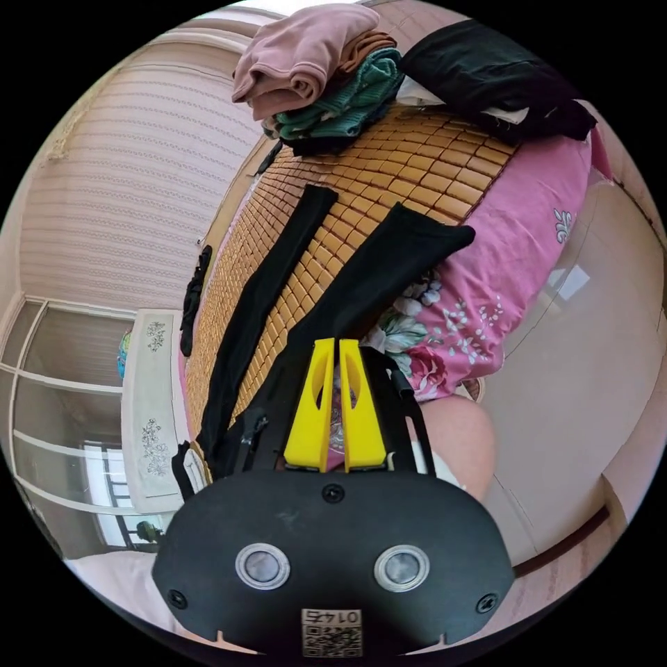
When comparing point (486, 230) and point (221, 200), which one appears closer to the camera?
point (486, 230)

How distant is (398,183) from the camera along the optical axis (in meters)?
0.170

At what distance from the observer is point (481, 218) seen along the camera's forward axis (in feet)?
0.385

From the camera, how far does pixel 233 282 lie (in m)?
0.499

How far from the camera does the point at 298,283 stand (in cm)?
27.2

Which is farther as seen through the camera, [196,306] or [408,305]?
[196,306]

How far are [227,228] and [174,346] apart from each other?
1.174 metres

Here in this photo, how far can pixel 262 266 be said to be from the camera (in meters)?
0.332

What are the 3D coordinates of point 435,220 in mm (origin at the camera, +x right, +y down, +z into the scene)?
(86, -103, 135)

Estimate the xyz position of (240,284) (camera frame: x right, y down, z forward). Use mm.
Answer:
(-239, -146, 452)

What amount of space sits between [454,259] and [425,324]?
0.060 metres

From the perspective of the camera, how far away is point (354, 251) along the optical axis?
20.5cm

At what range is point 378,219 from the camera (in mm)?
187

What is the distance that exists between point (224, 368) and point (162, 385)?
116.3 centimetres

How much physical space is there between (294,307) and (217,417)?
389 millimetres

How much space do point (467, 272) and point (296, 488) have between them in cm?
17.4

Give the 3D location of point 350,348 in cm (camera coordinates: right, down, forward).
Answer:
(0.9, 0.4, 10.8)

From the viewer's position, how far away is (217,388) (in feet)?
1.459

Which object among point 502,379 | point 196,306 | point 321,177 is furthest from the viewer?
point 196,306

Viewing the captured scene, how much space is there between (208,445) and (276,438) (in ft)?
2.240

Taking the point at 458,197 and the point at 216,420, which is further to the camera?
the point at 216,420

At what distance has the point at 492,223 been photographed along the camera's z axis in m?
0.111

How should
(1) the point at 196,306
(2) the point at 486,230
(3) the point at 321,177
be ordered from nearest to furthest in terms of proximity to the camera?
(2) the point at 486,230 < (3) the point at 321,177 < (1) the point at 196,306
